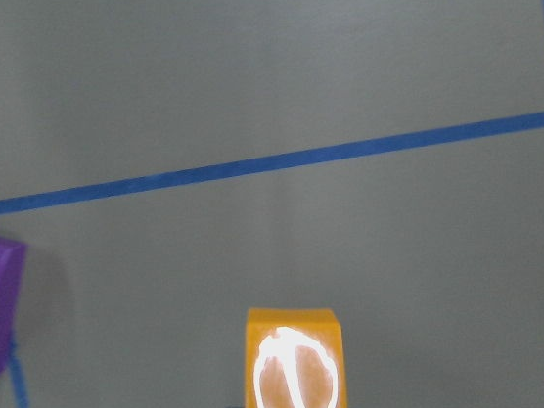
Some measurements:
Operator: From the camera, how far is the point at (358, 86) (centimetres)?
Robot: The camera is 29.4 cm from the point at (358, 86).
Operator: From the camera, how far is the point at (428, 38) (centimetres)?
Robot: The camera is 29.0 cm from the point at (428, 38).
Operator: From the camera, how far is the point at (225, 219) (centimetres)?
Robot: The camera is 30.4 cm from the point at (225, 219).
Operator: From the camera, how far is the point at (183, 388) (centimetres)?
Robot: The camera is 31.4 cm from the point at (183, 388).
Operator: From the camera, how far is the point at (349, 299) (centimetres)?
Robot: The camera is 30.6 cm from the point at (349, 299).
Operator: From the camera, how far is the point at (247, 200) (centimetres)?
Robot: The camera is 30.3 cm from the point at (247, 200).
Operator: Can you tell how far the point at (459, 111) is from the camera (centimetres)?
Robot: Roughly 29.3 cm.
